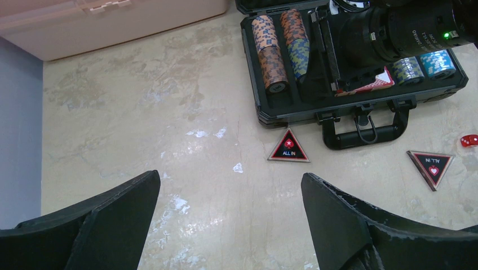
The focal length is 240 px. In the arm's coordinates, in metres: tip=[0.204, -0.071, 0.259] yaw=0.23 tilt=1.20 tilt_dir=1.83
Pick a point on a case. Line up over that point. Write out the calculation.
Case: at (291, 107)
Where the gripper would land: (249, 207)
Gap right in the image ≈ 0.069 m
Gap up in the image ≈ 0.147 m
Image right, in the arm's axes = (cos(yaw), sin(yaw)) = (cos(0.23), sin(0.23)) = (0.974, 0.228)
Image up, in the arm's axes = (-sin(yaw), cos(yaw)) = (-0.228, 0.974)
Move = gap right × image right + gap up × image up = 0.069 × (0.974, 0.228) + 0.147 × (-0.228, 0.974) = (0.034, 0.159) m
Target = tip + move = (0.204, -0.071) + (0.034, 0.159) = (0.238, 0.088) m
Distance to move = √(0.034² + 0.159²) = 0.163 m
Lined up before moving (within 0.02 m)? 0.163 ≥ 0.02, so no
